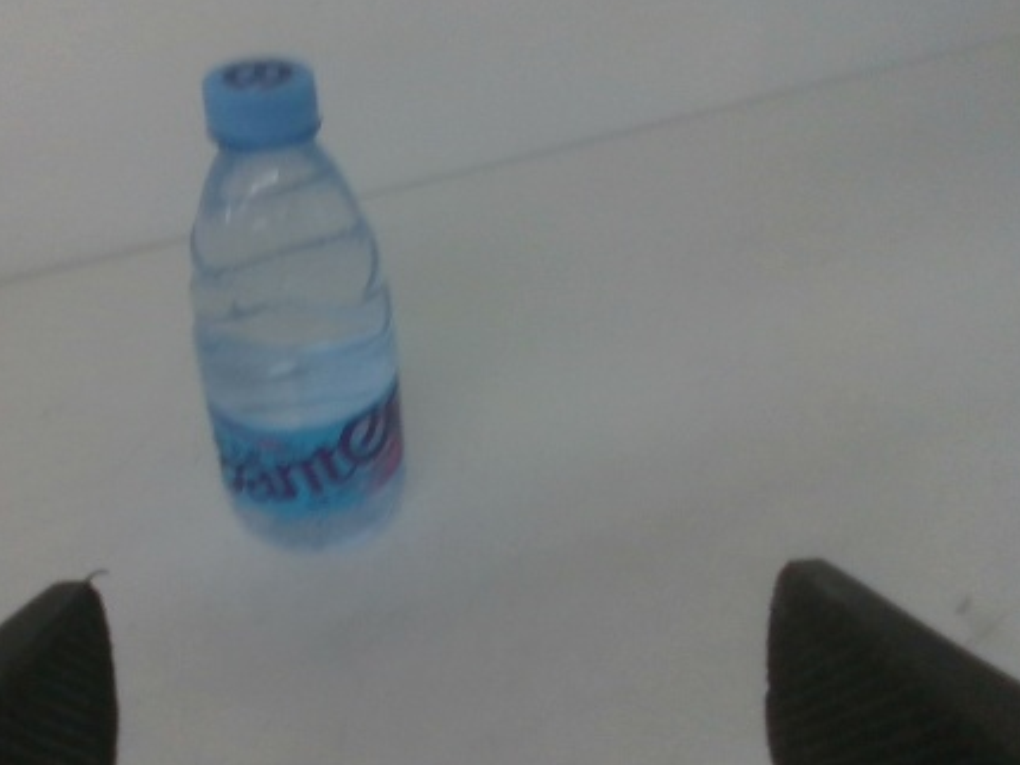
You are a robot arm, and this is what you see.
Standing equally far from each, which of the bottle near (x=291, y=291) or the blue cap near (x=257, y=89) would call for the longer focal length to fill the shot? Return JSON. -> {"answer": "the blue cap"}
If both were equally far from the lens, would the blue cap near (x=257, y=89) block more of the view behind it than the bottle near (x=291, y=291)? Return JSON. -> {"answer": "no"}
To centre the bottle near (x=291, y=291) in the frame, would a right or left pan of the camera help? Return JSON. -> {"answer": "left"}
